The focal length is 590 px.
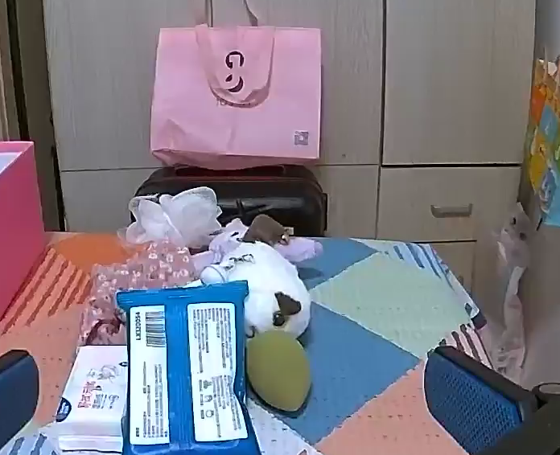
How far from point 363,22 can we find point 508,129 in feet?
1.358

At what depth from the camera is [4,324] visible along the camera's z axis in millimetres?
436

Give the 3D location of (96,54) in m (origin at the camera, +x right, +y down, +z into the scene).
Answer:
(-0.373, -0.357, 1.153)

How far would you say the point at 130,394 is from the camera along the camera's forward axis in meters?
0.320

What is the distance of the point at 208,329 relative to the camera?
35.0 centimetres

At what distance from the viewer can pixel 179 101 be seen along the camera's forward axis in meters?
1.091

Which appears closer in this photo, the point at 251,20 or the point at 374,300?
the point at 374,300

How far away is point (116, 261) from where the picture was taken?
54.6cm

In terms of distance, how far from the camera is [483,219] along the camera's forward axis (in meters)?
1.370

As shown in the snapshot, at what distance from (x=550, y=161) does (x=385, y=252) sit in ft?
1.694

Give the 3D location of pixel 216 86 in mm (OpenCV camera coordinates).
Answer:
(-117, -263, 1093)

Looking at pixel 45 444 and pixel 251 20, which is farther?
pixel 251 20

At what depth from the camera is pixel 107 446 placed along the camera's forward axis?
0.313 meters

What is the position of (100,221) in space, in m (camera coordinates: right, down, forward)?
(-0.400, -0.013, 1.302)

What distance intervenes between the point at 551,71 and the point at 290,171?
53.1 cm

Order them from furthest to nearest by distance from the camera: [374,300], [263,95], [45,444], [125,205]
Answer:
[125,205], [263,95], [374,300], [45,444]

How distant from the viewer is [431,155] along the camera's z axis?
129.5 cm

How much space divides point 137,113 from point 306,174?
372 millimetres

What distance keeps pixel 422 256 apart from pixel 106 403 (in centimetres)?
35.2

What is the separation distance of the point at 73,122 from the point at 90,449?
39.96 inches

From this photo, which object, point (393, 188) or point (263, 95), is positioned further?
point (393, 188)

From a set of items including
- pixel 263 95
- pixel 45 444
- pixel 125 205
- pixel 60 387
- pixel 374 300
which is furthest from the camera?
pixel 125 205

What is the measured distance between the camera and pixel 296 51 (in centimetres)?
109.1
